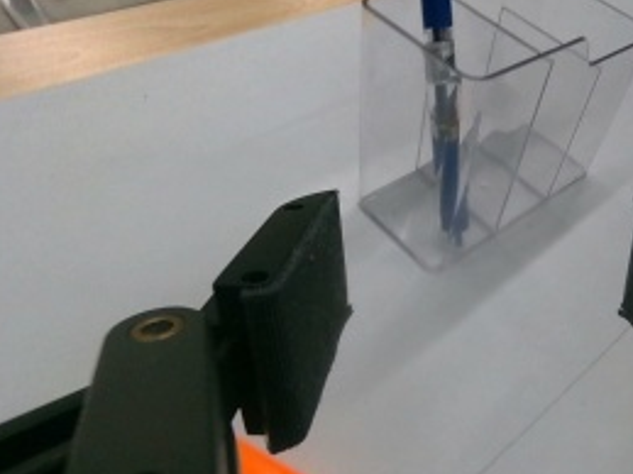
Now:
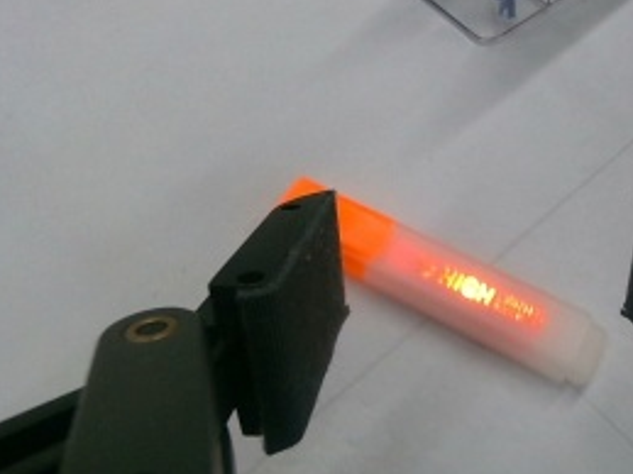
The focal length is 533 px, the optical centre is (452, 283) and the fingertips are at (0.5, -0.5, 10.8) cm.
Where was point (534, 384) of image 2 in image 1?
out of view
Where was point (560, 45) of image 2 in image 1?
[506, 273]
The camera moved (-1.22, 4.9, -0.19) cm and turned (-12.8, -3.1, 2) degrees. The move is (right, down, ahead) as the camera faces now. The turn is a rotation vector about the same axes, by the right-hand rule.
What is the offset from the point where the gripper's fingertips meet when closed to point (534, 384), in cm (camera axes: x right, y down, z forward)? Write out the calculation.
In image 1: out of view, so can't triangulate
Depth by eye ≈ 17.8 cm
Right of the camera = (x - centre x) · depth / focal length = (534 - 452) · 17.8 / 533 = 2.7 cm
Down from the camera = (y - centre y) · depth / focal length = (384 - 283) · 17.8 / 533 = 3.4 cm
From the fingertips = (right, down, depth) - fingertips = (2.7, 3.4, 17.8) - (0.5, -0.5, 10.8) = (2.2, 3.9, 7.0) cm
If I closed now, would that point be between the fingertips? no
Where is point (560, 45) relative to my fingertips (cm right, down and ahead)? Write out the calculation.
In image 1: (506, 273)
Lens distortion: small
With the camera's turn undone = (506, 273) rotated by (12.8, 3.1, -2) degrees = (535, 148)
Shift in y = 148 - 45 = 103 px
Pixels from centre = 148 - 283 = -135 px
Depth = (focal length · move down - pixels from centre · move ahead) / shift = (533 · 4.9 - (-135) · (-0.19)) / 103 = (2611.7 - 25.65) / 103 = 2586.05 / 103 = 25.1 cm
Right of the camera = (x - centre x) · depth / focal length = (560 - 452) · 25.1 / 533 = 5.1 cm
Down from the camera = (y - centre y) · depth / focal length = (45 - 283) · 25.1 / 533 = -11.2 cm
From the fingertips = (right, down, depth) - fingertips = (5.1, -11.2, 25.1) - (0.5, -0.5, 10.8) = (4.6, -10.7, 14.3) cm
If I closed now, would that point be between the fingertips? no
